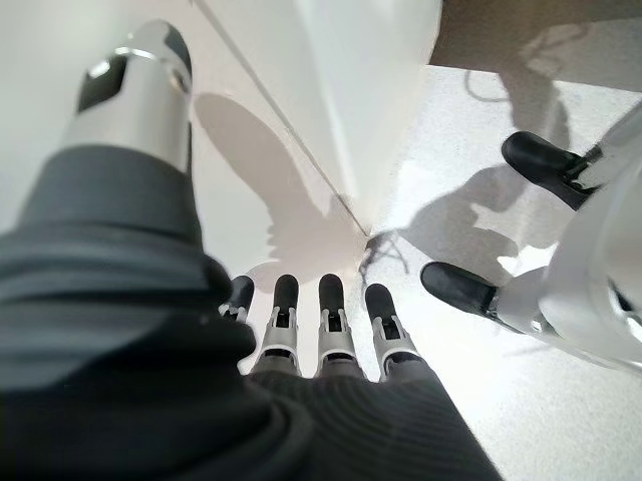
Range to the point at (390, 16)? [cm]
Estimated at 31 centimetres.
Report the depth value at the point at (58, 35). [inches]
It's about 3 inches away.
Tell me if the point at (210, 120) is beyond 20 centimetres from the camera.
No
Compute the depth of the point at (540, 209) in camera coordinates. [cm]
Looks like 56 centimetres.
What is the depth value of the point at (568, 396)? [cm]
It's 51 centimetres away.
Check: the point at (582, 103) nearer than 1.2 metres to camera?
Yes
